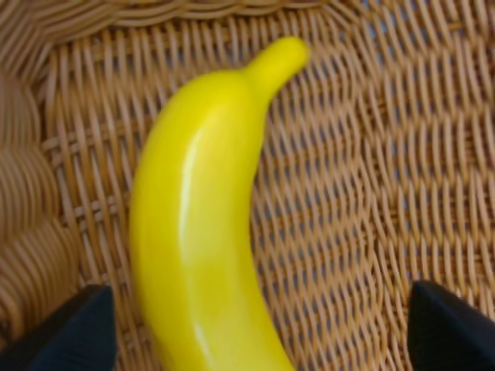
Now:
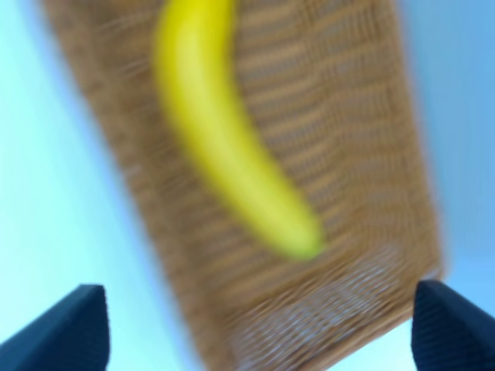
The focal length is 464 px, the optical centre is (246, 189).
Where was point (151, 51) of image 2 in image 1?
[122, 201]
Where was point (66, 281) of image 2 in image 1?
out of view
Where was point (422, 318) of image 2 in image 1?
on the gripper
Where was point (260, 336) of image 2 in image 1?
out of view
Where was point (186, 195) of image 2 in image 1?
out of view
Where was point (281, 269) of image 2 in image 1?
out of view
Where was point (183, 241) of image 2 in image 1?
out of view
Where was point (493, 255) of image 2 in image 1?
out of view
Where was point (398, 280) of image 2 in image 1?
out of view
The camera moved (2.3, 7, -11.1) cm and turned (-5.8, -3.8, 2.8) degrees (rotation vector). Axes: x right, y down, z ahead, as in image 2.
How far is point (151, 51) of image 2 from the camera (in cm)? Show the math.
Match in image 1: (122, 201)
Lens distortion: small
Without the rotation = (122, 201) rotated by (5.8, 3.8, -2.8) degrees = (154, 159)
Parallax in y = 159 − 51 = 108 px
Pixels from centre = 159 − 189 = -30 px
Depth = (focal length × move down − pixels from centre × move ahead) / parallax = (464 × 7 − (-30) × (-11.1)) / 108 = (3248 − 333) / 108 = 2915 / 108 = 27.0 cm
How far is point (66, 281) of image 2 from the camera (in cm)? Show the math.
Match in image 1: out of view, so can't triangulate
Depth by eye ≈ 29.0 cm
